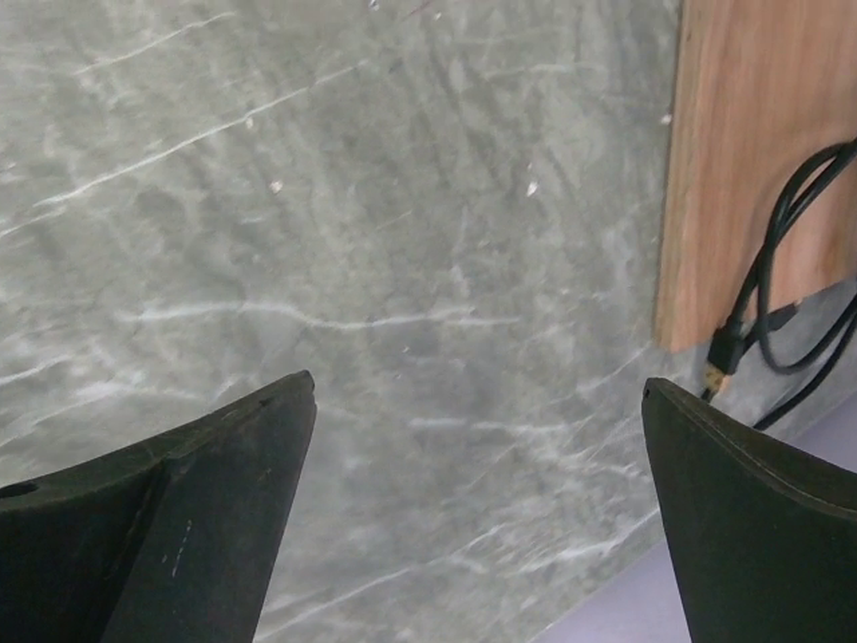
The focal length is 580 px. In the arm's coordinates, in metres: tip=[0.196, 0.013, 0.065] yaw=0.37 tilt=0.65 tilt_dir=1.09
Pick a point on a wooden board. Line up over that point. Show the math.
Wooden board: at (800, 67)
Spot straight below the gripper: (388, 302)
Error right in the image ~ 0.180 m
Error up in the image ~ 0.069 m
Image right, in the arm's axes = (cos(yaw), sin(yaw)) = (cos(0.37), sin(0.37)) = (0.932, 0.362)
Image up, in the arm's axes = (-sin(yaw), cos(yaw)) = (-0.362, 0.932)
Move = error right * image right + error up * image up = 0.180 * (0.932, 0.362) + 0.069 * (-0.362, 0.932) = (0.143, 0.129) m
Target = tip + move = (0.196, 0.013) + (0.143, 0.129) = (0.339, 0.142) m
Length of the move = sqrt(0.143**2 + 0.129**2) = 0.193 m
Already lined up (within 0.02 m)? 0.193 >= 0.02, so no
